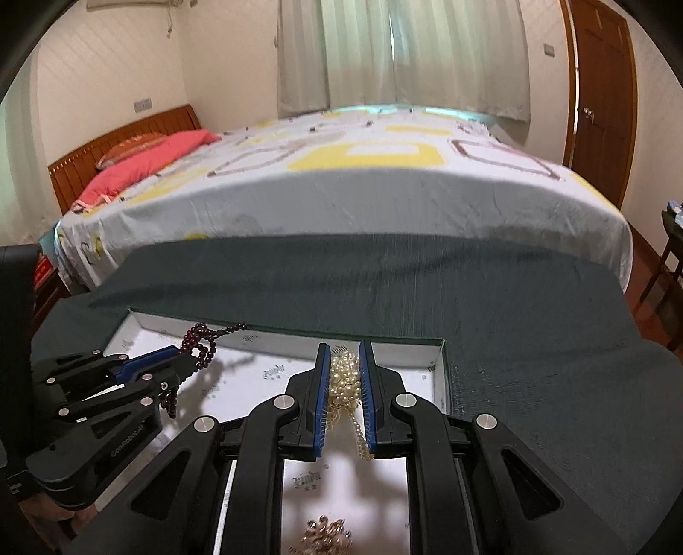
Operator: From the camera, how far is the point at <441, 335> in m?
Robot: 0.219 metres
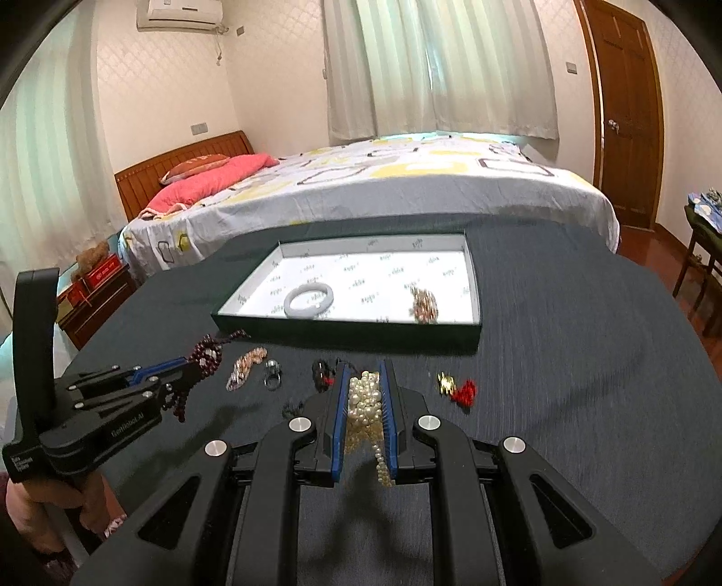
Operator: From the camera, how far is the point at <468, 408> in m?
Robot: 0.207 metres
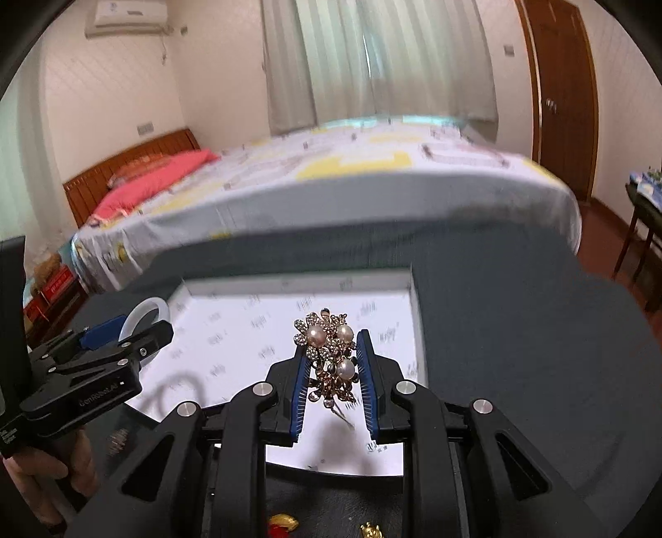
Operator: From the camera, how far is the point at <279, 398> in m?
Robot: 0.076 metres
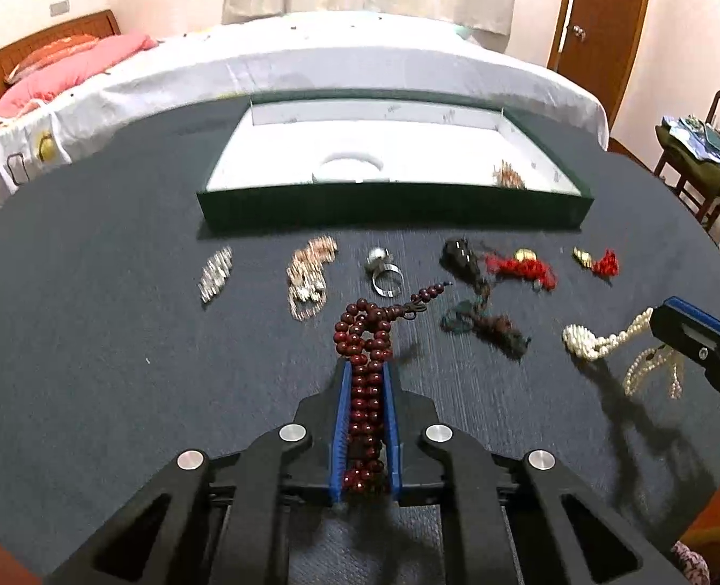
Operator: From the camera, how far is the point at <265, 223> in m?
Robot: 0.230 metres
